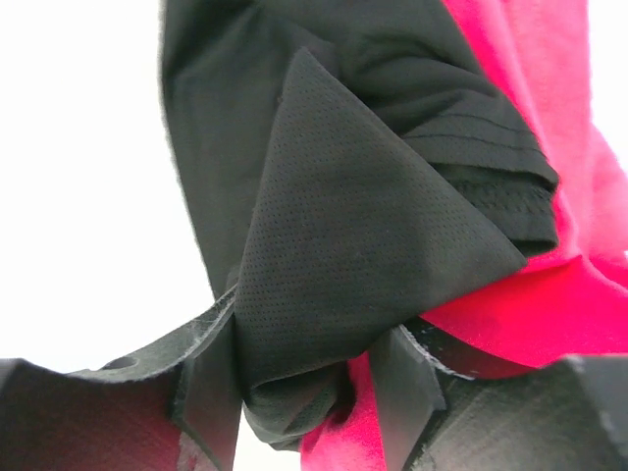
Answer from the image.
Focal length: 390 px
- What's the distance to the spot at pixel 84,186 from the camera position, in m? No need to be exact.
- Approximately 0.18m
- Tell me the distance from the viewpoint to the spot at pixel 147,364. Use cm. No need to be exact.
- Approximately 7cm
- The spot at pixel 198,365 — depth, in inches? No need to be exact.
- Approximately 3in
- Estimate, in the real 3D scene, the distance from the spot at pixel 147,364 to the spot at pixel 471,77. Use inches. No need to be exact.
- Approximately 5in
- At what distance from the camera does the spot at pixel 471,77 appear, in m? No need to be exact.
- Approximately 0.14m
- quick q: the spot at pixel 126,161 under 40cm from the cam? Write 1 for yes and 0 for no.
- 1
